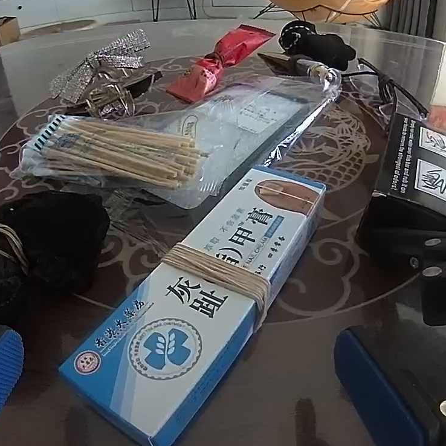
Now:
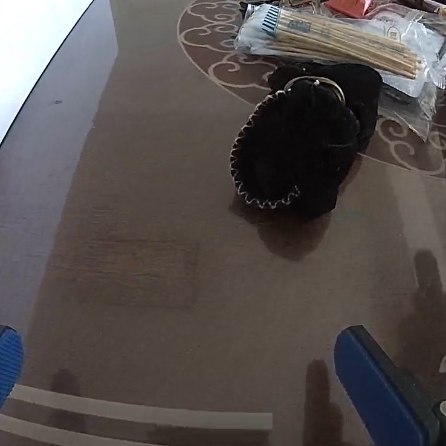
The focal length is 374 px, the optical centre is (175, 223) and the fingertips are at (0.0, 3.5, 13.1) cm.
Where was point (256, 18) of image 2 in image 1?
[37, 135]
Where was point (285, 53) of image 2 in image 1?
[60, 172]
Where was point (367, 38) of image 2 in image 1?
[140, 141]
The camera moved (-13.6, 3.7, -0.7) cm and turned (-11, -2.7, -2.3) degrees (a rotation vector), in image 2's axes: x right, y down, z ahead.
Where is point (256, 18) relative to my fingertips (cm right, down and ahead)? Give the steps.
Same point in image 1: (37, 135)
Lens distortion: too large to triangulate
Depth by eye ≈ 22.7 cm
Right of the camera ≈ 5.6 cm
Down from the camera ≈ -14.3 cm
Offset = (right, down, depth) - fingertips = (5.6, -14.3, 22.7) - (0.0, 3.5, 13.1) = (5.6, -17.8, 9.6) cm
Would the fingertips close on that exact spot? no
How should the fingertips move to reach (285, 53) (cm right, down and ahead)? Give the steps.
Same point in image 1: (60, 172)
Lens distortion: too large to triangulate
Depth by eye ≈ 22.3 cm
Right of the camera ≈ 7.3 cm
Down from the camera ≈ -11.3 cm
Offset = (right, down, depth) - fingertips = (7.3, -11.3, 22.3) - (0.0, 3.5, 13.1) = (7.3, -14.8, 9.2) cm
Would the fingertips close on that exact spot? no
